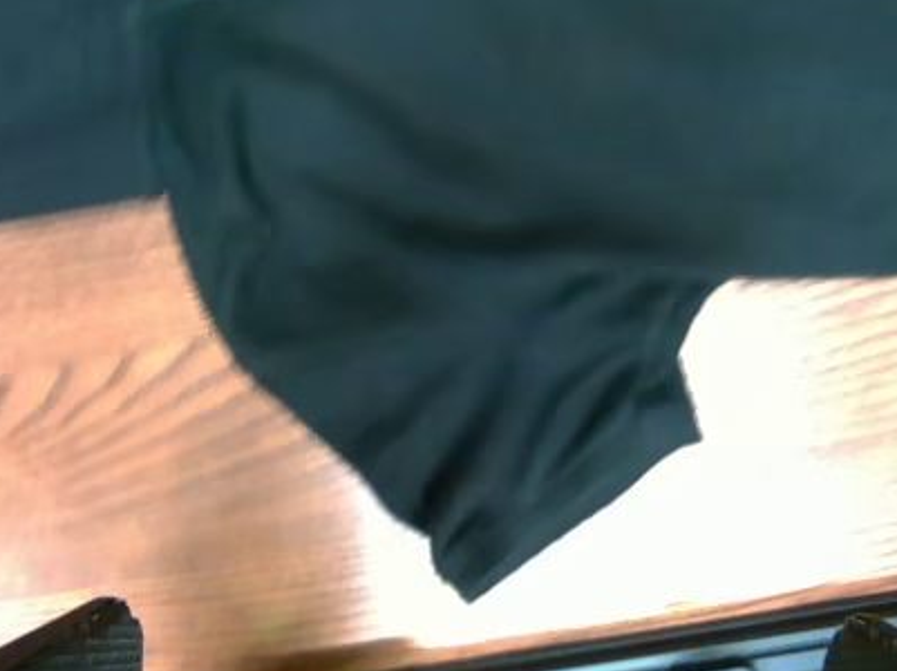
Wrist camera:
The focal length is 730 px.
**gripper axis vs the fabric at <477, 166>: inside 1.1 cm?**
nope

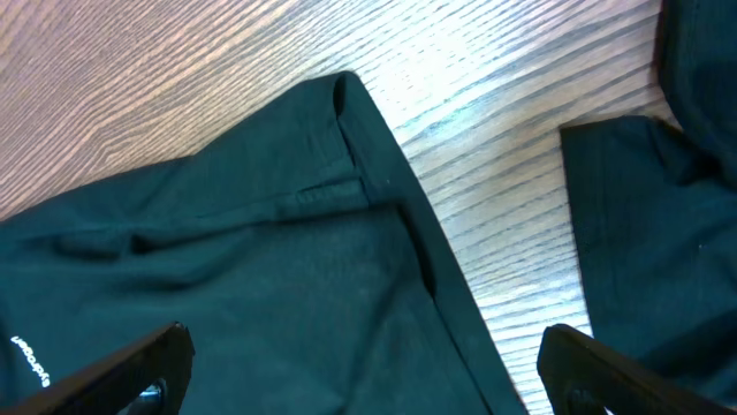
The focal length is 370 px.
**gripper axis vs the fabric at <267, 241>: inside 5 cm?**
nope

